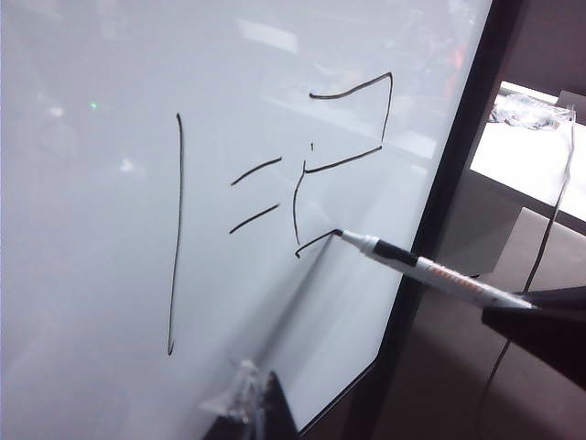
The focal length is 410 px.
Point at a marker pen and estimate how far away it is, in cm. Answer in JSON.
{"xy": [479, 293], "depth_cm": 25.4}
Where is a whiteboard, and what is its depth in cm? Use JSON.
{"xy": [101, 73], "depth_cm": 13.0}
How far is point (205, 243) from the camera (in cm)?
19.8
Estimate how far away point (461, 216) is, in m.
1.52
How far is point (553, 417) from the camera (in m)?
1.25
